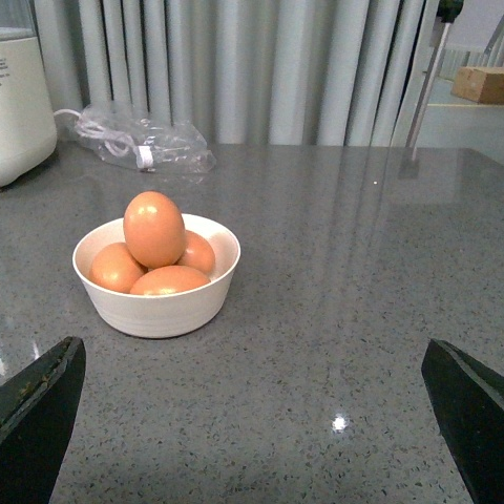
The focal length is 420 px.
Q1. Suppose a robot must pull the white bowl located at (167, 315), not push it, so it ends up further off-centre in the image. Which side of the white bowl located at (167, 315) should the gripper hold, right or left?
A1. left

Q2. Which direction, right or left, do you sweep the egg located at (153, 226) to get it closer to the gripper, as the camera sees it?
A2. right

